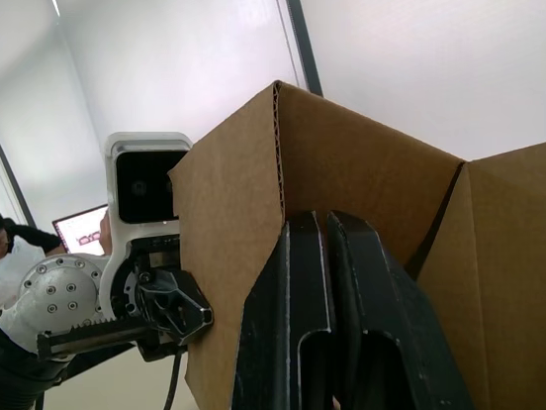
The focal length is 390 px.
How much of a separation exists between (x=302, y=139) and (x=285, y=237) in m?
0.031

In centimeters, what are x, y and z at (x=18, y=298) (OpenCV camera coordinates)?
(-16.4, 6.0, 25.3)

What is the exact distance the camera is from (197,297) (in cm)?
13.8

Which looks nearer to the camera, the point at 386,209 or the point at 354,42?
the point at 386,209

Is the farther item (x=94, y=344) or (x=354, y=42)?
(x=354, y=42)

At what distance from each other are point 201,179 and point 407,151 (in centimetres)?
7.4

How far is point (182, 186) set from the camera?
180mm

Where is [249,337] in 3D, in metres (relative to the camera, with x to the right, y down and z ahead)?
(-0.004, 0.021, 0.062)

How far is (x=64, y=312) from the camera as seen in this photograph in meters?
0.249

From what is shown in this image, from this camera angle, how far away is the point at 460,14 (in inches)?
27.58

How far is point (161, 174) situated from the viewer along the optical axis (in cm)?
20.4

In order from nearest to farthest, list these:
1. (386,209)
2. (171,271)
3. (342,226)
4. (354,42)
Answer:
1. (342,226)
2. (386,209)
3. (171,271)
4. (354,42)

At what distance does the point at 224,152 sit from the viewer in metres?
0.116

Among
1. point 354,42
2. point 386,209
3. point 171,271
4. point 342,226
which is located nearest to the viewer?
point 342,226

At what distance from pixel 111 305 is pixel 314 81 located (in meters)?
0.842

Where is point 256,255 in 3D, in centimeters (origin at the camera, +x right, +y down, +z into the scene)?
(-0.4, 1.3, 9.8)

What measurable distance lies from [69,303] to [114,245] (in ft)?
0.258

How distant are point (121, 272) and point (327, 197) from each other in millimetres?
141

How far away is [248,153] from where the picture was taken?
101 millimetres

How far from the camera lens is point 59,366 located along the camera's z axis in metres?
0.273

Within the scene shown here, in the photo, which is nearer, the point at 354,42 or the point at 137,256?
the point at 137,256

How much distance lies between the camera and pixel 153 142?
0.652 ft
